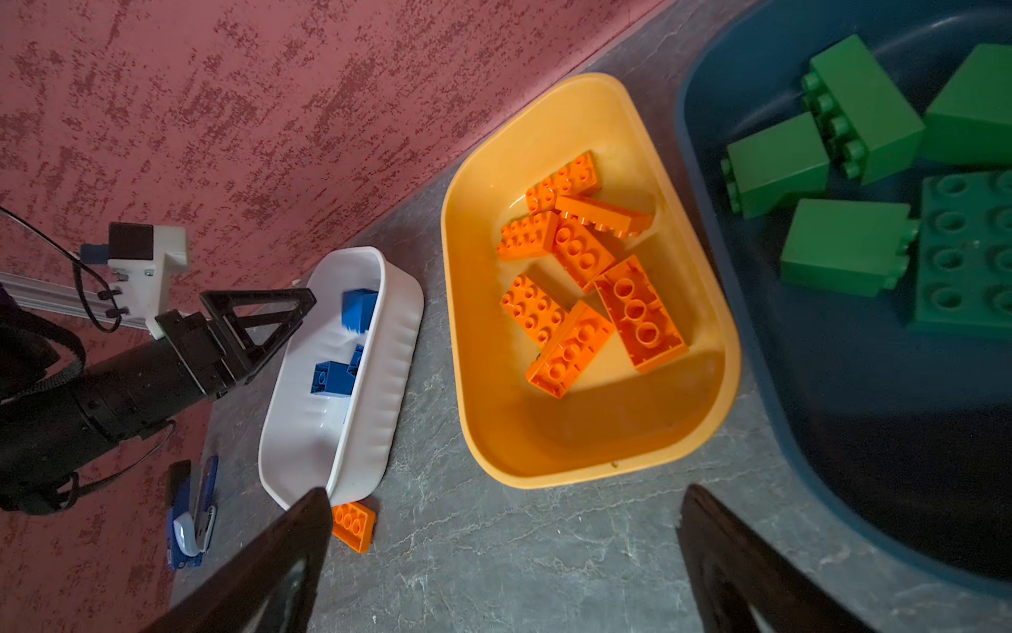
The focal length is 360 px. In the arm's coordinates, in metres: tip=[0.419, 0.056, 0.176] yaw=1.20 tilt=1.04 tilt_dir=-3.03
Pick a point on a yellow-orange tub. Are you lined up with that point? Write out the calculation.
Yellow-orange tub: at (592, 438)
Where the gripper would land if lowered vertically: (665, 487)
Gap right in the image: about -0.041 m
Gap up in the image: about 0.027 m
Image right, in the arm's axes = (cos(yaw), sin(yaw)) = (cos(1.20), sin(1.20)) = (0.362, 0.932)
Image up, in the arm's axes = (-sin(yaw), cos(yaw)) = (-0.932, 0.362)
Move = gap right * image right + gap up * image up = -0.041 * (0.362, 0.932) + 0.027 * (-0.932, 0.362) = (-0.040, -0.028) m
Goal = tip + move = (0.419, 0.056) + (-0.040, -0.028) = (0.379, 0.028) m
Length of the move = sqrt((-0.040)^2 + (-0.028)^2) = 0.049 m
Lined up (within 0.02 m)? 0.049 >= 0.02, so no
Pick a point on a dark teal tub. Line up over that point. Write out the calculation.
Dark teal tub: at (821, 384)
Where the gripper would land if lowered vertically: (665, 487)
Gap right in the image: about 0.083 m
Gap up in the image: about 0.045 m
Image right, in the arm's axes = (cos(yaw), sin(yaw)) = (cos(1.20), sin(1.20)) = (0.362, 0.932)
Image up, in the arm's axes = (-sin(yaw), cos(yaw)) = (-0.932, 0.362)
Move = gap right * image right + gap up * image up = 0.083 * (0.362, 0.932) + 0.045 * (-0.932, 0.362) = (-0.012, 0.094) m
Goal = tip + move = (0.419, 0.056) + (-0.012, 0.094) = (0.407, 0.150) m
Length of the move = sqrt((-0.012)^2 + 0.094^2) = 0.095 m
Lined up already (within 0.02 m)? 0.095 >= 0.02, so no
